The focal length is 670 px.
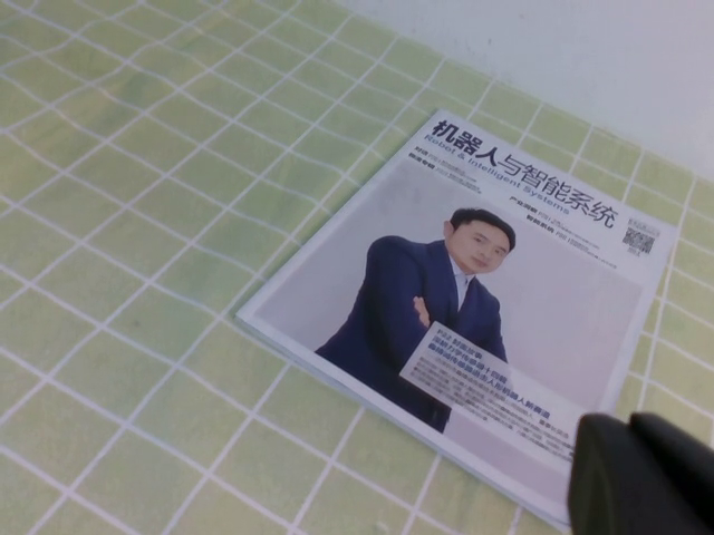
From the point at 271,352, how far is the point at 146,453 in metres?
0.086

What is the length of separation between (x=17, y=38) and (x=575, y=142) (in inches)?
17.75

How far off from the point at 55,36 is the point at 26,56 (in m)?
0.034

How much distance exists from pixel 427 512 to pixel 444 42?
444 mm

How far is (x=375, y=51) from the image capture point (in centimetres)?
60.8

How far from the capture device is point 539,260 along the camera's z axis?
0.479m

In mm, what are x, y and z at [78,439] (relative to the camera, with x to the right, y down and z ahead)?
(-132, 76, 326)

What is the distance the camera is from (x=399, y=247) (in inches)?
17.90

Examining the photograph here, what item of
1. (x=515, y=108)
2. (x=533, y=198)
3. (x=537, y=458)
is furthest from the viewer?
(x=515, y=108)

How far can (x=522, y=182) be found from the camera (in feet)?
1.748

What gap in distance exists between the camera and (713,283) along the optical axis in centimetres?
50.7

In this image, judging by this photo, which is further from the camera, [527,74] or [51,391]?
[527,74]

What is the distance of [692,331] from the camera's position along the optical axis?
46.9 cm

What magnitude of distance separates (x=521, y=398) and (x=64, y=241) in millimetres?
283

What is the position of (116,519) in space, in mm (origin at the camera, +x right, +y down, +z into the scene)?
(-107, 107, 307)

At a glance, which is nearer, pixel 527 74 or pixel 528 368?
pixel 528 368

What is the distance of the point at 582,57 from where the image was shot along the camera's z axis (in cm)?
57.7

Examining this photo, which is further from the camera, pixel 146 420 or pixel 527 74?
pixel 527 74

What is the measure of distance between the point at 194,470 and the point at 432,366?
14.7cm

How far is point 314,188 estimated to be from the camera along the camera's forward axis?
47.6cm

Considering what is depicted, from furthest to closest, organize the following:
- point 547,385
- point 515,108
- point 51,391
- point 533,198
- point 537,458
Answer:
point 515,108, point 533,198, point 547,385, point 537,458, point 51,391

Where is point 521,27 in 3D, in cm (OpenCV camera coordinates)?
(14.3, -21.9, 58.5)

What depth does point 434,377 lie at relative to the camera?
393mm
